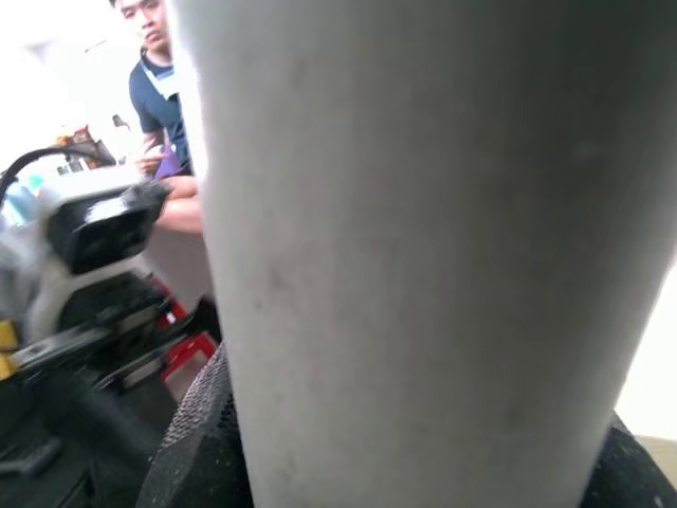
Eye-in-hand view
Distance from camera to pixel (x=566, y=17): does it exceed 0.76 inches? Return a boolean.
True

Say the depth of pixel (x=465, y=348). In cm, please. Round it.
5 centimeters from the camera.

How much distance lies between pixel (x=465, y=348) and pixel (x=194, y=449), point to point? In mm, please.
It comes to 41 millimeters.

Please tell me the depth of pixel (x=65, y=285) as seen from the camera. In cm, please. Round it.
20 centimeters from the camera.

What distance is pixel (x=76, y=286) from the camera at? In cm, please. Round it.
About 20 centimeters from the camera.

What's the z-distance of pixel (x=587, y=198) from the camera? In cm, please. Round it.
The depth is 4 centimeters.

